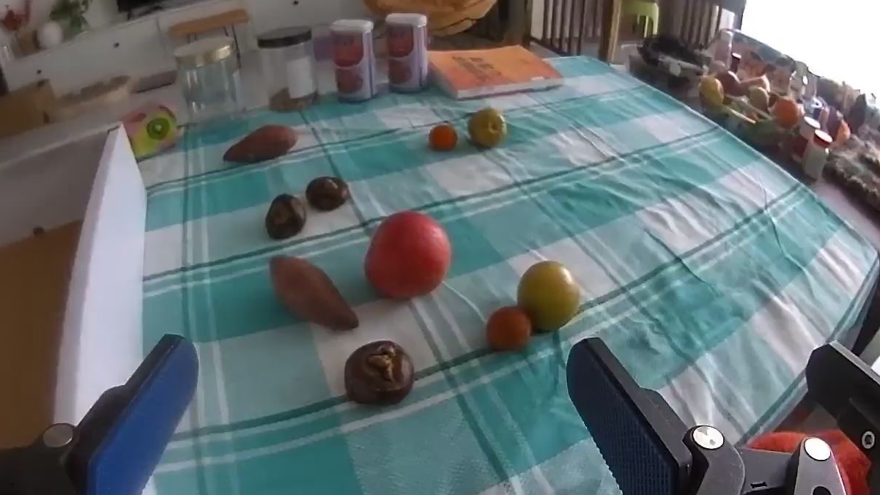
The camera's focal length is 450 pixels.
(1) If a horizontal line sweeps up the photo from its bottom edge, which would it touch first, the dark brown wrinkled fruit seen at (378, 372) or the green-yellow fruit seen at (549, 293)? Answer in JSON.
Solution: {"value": "the dark brown wrinkled fruit"}
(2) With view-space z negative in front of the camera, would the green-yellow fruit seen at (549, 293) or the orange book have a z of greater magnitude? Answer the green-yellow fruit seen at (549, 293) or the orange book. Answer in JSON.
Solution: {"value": "the orange book"}
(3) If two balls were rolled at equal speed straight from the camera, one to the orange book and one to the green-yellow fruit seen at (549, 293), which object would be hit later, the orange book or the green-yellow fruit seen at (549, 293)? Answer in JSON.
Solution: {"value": "the orange book"}
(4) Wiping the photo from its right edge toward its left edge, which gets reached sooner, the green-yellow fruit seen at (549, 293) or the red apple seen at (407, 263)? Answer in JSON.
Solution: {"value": "the green-yellow fruit"}
